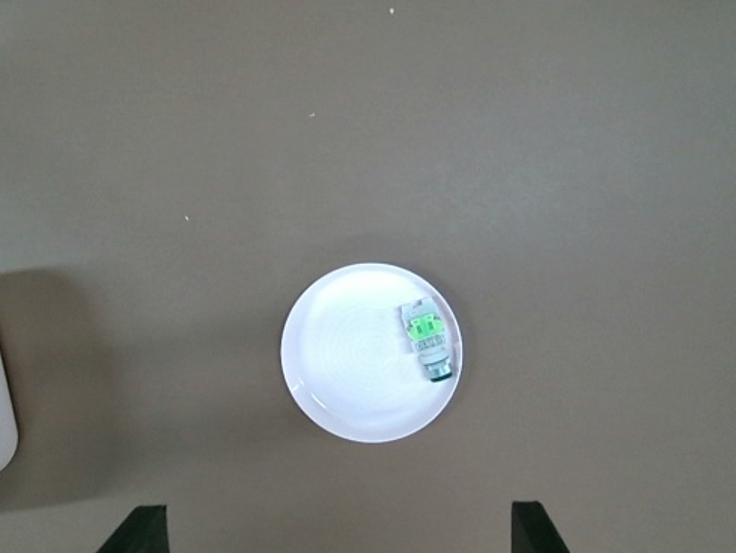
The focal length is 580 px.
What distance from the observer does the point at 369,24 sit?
58.8 centimetres

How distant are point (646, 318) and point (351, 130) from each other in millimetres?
356

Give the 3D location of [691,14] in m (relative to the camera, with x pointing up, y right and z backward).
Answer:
(0.255, 0.316, -0.569)

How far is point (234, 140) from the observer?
1.977 feet

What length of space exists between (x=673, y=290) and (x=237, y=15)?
20.49 inches

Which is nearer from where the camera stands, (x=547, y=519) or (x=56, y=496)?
(x=547, y=519)

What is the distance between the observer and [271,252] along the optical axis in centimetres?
60.6

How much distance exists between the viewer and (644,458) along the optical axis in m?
0.594

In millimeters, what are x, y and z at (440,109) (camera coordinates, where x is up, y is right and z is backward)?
(167, 72, -589)

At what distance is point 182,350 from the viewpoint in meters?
0.618

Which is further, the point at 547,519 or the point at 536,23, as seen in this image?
the point at 536,23

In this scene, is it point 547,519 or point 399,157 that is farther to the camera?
point 399,157

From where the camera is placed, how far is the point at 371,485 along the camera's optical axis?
613mm

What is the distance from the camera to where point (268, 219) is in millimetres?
605

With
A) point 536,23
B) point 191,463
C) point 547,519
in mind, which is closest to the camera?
point 547,519

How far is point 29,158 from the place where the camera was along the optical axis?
0.616 m

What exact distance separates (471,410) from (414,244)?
18.3cm

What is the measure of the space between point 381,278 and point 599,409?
0.265 metres

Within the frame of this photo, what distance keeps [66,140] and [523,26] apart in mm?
478

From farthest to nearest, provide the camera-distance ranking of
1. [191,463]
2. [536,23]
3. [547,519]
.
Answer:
[191,463] > [536,23] > [547,519]

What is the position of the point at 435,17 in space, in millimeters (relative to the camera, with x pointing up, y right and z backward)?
(256, 67, -584)

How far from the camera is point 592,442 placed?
0.597 meters

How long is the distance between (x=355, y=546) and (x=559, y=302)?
1.112 ft
